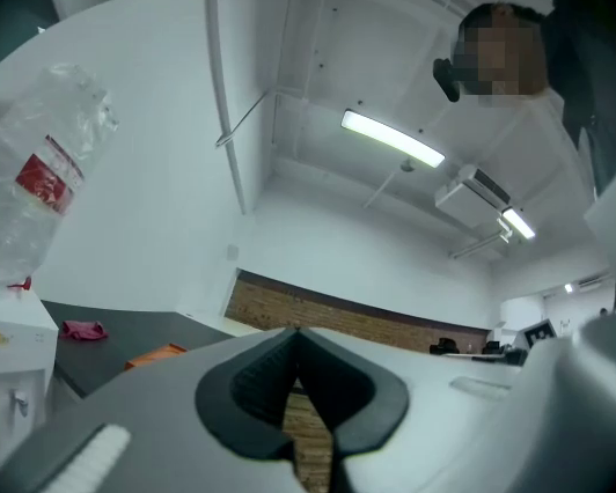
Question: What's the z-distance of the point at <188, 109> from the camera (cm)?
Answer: Roughly 64.2 cm.

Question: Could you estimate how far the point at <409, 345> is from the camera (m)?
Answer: Roughly 2.298 m.

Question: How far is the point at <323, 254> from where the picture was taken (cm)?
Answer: Roughly 235.5 cm.

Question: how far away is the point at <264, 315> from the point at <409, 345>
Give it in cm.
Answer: Roughly 221.0 cm.

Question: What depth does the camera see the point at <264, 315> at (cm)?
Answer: Roughly 206.0 cm.

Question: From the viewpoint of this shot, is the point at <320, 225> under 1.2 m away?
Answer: No.

